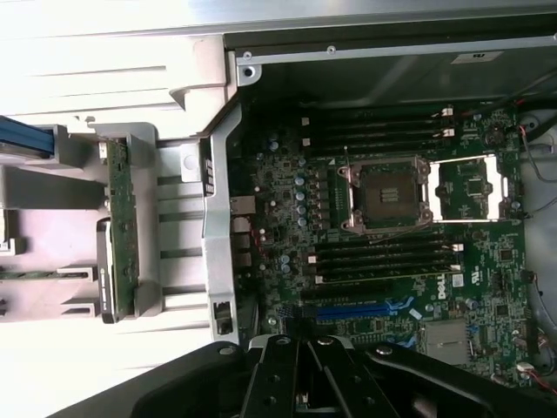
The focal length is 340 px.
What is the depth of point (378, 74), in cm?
26.7
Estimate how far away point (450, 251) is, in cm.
34.9
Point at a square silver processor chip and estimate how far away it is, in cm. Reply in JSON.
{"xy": [446, 339], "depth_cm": 35.5}
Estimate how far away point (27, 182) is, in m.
0.245
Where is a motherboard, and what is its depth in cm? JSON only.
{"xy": [378, 225], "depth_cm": 35.3}
